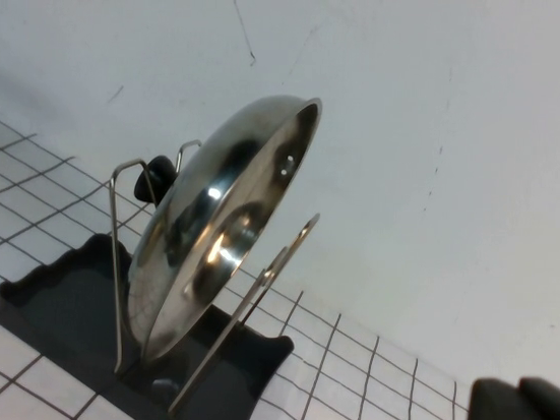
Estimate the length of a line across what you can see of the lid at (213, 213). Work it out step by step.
Actual span ≈ 18.5 cm
Endpoints: (132, 335), (291, 97)
Apparent span = sqrt((291 - 132)^2 + (335 - 97)^2) = 286 px
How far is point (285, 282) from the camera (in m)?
0.69
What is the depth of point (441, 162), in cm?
59.2
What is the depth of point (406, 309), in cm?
66.9
